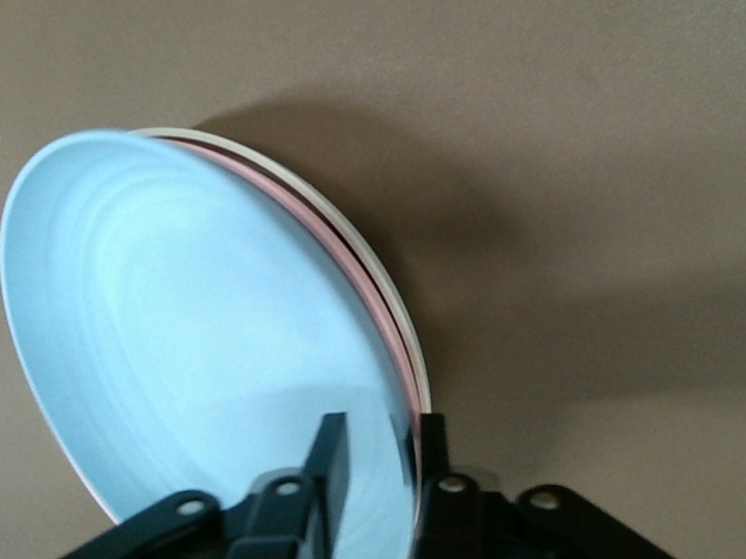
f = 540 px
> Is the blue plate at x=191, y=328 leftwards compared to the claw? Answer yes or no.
yes
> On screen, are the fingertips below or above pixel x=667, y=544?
above
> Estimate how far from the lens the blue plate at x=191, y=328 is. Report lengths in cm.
roughly 21.4 centimeters
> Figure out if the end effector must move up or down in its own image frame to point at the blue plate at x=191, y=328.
up
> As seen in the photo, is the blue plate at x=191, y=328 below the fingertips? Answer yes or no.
no
